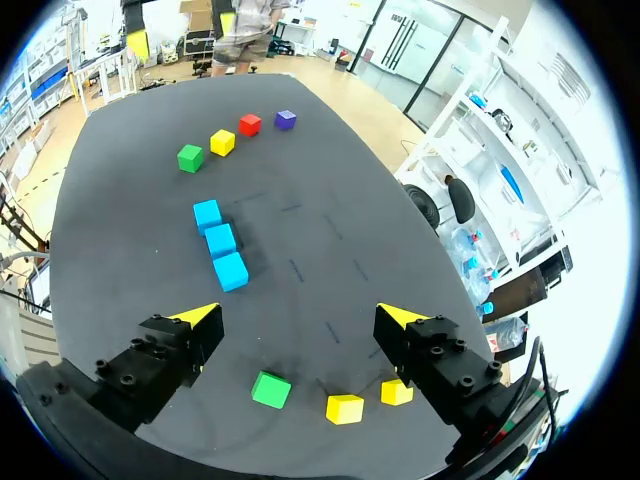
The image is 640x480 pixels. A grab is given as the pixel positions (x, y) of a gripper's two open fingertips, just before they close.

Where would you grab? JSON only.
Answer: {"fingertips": [[204, 141], [243, 152]]}

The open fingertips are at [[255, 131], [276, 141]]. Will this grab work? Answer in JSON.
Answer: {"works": false, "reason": "finger_hits_object"}

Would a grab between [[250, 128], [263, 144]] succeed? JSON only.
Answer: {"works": false, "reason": "finger_hits_object"}

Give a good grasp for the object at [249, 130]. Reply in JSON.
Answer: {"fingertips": [[237, 126], [256, 135]]}

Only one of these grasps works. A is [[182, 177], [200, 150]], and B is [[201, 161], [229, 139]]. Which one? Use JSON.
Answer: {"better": "A", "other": "finger_hits_object"}

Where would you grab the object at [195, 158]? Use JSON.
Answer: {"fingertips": [[176, 177], [206, 150]]}

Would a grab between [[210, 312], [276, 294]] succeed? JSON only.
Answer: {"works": false, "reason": "misses"}

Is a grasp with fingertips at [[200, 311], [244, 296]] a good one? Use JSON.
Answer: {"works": false, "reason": "slips"}

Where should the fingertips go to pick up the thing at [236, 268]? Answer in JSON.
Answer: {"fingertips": [[210, 283], [252, 267]]}

